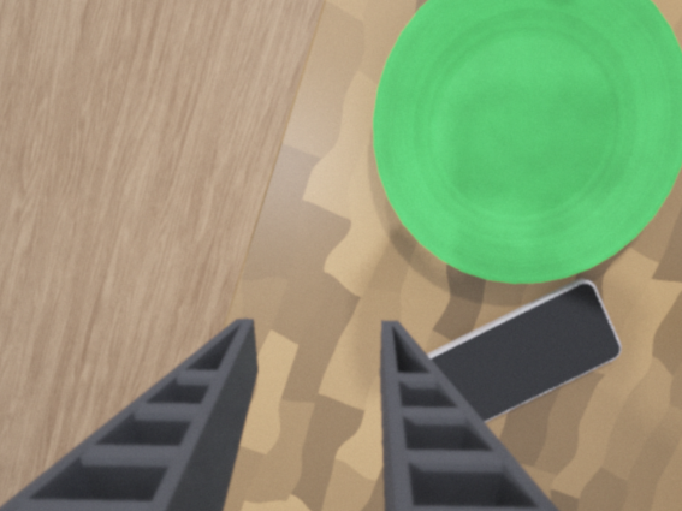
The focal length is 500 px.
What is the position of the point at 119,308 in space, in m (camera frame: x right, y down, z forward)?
(-0.463, 0.111, 1.054)

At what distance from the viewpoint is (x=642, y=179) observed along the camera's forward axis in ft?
1.210

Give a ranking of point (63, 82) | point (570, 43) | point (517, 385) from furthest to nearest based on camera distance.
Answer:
point (63, 82) → point (517, 385) → point (570, 43)

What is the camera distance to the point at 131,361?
1.077m

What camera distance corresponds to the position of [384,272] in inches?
15.77

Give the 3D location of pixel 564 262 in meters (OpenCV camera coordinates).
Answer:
(0.173, 0.006, 0.377)

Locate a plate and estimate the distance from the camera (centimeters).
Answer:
(532, 119), 37.2 centimeters

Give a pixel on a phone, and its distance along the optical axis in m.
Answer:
[531, 350], 0.405 m

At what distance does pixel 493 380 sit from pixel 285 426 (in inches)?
7.10

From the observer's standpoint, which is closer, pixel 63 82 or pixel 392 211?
pixel 392 211

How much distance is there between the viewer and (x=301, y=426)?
0.427 m

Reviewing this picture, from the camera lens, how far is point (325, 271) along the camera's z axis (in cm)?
40.0

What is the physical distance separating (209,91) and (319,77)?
0.668m

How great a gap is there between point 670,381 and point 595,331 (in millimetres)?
89

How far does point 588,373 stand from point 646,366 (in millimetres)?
50

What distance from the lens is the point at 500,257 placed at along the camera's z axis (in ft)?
1.247

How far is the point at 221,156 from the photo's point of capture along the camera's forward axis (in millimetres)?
992

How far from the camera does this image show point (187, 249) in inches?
40.51
